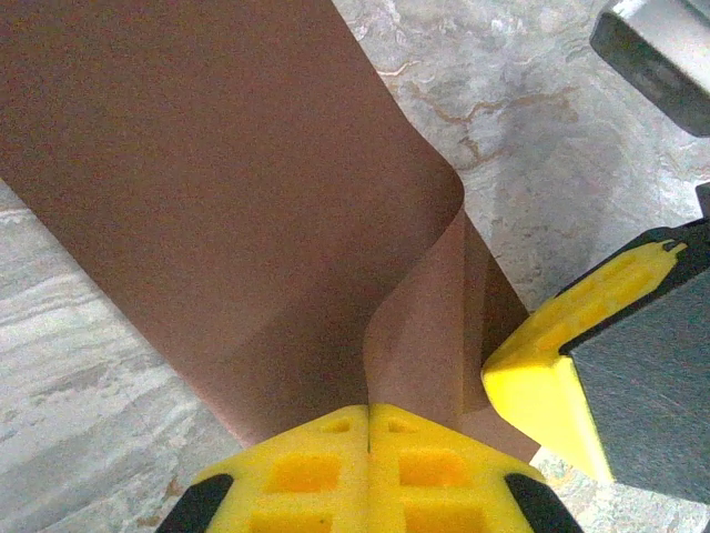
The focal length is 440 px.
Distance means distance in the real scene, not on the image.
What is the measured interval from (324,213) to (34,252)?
0.219ft

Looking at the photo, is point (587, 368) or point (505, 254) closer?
point (587, 368)

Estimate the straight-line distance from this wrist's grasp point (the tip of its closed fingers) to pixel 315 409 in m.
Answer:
0.027

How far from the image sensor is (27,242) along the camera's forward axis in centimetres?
9.0

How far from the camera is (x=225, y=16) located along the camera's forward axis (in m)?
0.111

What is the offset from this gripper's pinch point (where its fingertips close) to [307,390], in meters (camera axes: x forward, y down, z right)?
(0.022, -0.002, -0.015)

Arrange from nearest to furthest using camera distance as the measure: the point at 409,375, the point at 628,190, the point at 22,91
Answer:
1. the point at 22,91
2. the point at 409,375
3. the point at 628,190

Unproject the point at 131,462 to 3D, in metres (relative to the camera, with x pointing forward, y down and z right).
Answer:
(0.096, 0.043, -0.051)

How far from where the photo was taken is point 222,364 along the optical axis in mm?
106

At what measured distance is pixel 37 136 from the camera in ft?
0.301

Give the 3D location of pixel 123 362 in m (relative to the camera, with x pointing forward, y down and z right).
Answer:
(0.096, 0.021, -0.053)

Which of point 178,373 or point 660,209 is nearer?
point 178,373

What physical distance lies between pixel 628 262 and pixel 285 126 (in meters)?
0.103

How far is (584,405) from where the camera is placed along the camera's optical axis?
10.3 cm

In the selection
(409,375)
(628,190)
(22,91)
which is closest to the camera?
(22,91)

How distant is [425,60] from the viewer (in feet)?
0.453

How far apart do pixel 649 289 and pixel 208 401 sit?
0.106 meters

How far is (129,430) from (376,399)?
0.063 metres

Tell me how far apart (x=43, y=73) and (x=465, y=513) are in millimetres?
117

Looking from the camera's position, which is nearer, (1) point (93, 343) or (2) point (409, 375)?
(1) point (93, 343)

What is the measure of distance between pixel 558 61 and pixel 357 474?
168 mm

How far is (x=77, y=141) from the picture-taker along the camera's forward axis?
0.311 ft

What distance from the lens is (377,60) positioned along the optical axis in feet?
0.427

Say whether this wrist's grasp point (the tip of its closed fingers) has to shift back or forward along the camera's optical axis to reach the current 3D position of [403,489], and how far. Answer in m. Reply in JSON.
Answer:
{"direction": "back", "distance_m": 0.033}

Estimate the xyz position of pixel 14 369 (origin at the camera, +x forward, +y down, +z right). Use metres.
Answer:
(0.088, 0.021, -0.070)

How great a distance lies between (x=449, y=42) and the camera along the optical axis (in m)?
0.143

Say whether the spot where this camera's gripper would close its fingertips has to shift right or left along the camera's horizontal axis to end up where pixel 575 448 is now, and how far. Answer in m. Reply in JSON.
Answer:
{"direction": "right", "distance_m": 0.053}
